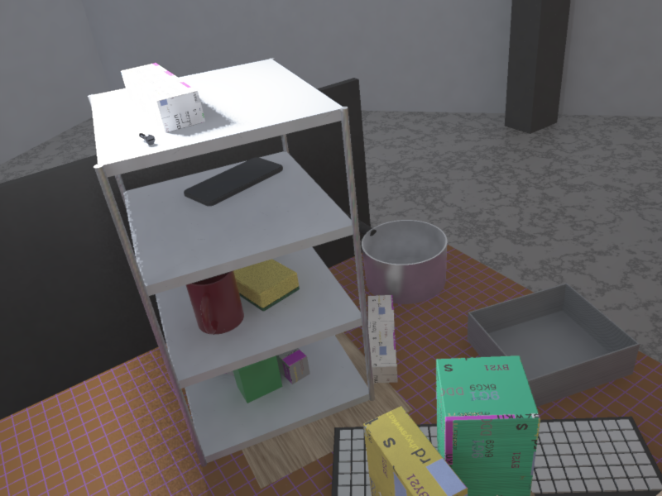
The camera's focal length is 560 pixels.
(1) Quick check: how far is the box @ x=487, y=424 from the sponge @ x=266, y=283? [cm] Number only.
Solution: 48.3
(2) Say the depth of the box @ x=487, y=424. [cm] Number only.
Solution: 44.3
(3) How far away from the viewer does the sponge @ x=266, y=283 sit? [cm] Number only.
Solution: 86.3
(4) Guess how far the bin @ x=554, y=341 is from the lens. [cm] Number only.
Solution: 97.6
(5) Depth to the point at x=547, y=277, please. [cm] Number only.
Solution: 226.9
(6) How far does the camera sit from the point at x=598, y=457? [cm] Number only.
Solution: 76.3
(7) What's the z-distance of the point at x=378, y=418 from the camera? [cm] Number only.
Solution: 48.6
